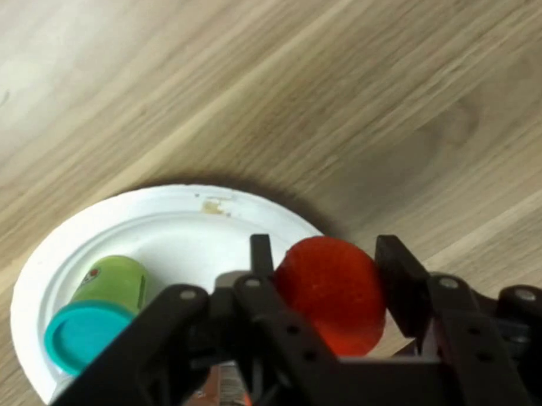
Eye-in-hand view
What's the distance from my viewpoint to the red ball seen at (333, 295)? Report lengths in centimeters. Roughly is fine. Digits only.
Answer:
14
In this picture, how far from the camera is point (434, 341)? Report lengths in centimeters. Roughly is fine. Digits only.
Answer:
11
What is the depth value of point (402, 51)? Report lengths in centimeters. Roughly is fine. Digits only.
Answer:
22
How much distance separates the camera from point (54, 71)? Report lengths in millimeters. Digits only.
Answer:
212
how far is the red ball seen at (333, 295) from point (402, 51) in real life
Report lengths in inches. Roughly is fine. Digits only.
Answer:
5
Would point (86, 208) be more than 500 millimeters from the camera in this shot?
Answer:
No.
